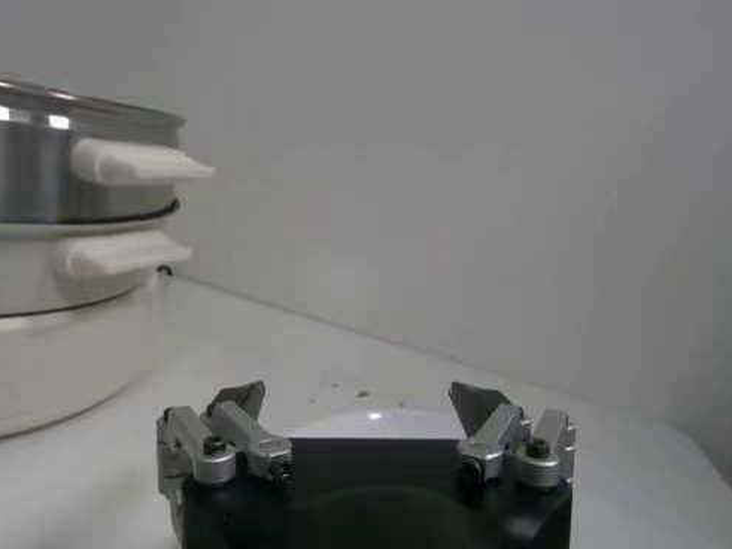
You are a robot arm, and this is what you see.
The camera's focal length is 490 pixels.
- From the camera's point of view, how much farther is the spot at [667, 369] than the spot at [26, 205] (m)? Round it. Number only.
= 0.29
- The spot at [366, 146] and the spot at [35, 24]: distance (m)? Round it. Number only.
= 0.52
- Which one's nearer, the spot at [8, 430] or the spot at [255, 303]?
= spot at [8, 430]
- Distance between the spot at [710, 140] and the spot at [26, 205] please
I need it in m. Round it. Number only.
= 0.58
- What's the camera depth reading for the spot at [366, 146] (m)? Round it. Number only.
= 0.58
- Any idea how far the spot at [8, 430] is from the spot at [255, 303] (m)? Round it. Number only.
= 0.37
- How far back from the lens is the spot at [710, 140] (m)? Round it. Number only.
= 0.49
